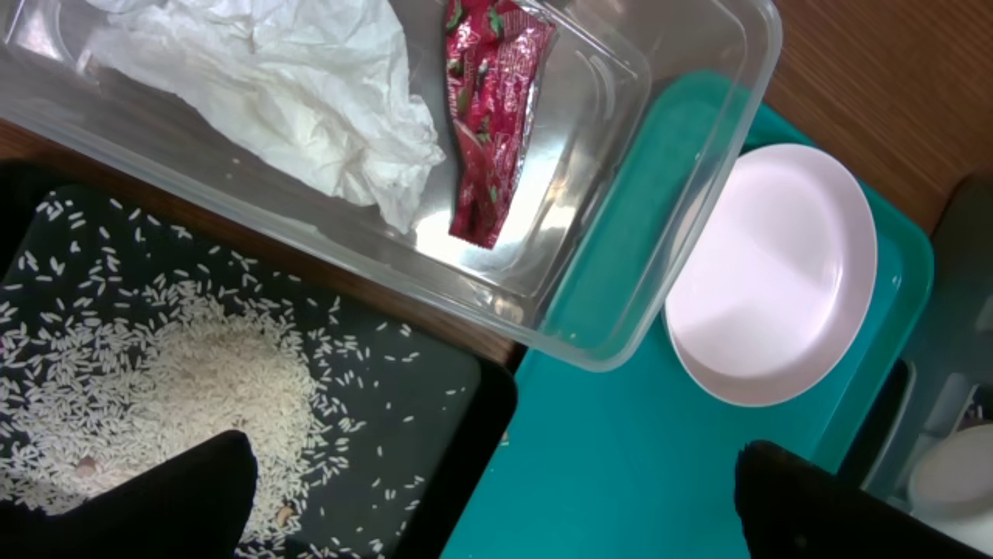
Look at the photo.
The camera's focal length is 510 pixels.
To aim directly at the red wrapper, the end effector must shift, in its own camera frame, up.
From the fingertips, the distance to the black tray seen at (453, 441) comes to 24.2 centimeters.
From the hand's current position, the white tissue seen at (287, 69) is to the left.
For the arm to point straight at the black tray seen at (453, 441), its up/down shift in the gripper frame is 16.4 centimeters down.
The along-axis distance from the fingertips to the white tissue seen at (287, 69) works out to 18.0 centimeters.
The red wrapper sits 25.6 centimeters from the camera.
